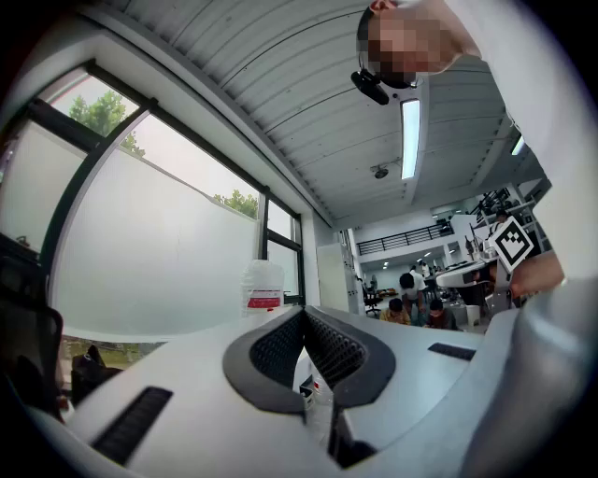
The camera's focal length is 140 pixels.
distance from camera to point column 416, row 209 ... 2.64 m
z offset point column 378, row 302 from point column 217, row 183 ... 2.35 m
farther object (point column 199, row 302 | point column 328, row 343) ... point column 199, row 302
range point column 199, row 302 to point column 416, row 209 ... 4.00 m
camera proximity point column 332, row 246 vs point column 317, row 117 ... point column 317, row 117
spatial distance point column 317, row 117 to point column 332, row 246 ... 1.75 m
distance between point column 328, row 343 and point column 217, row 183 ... 1.61 m
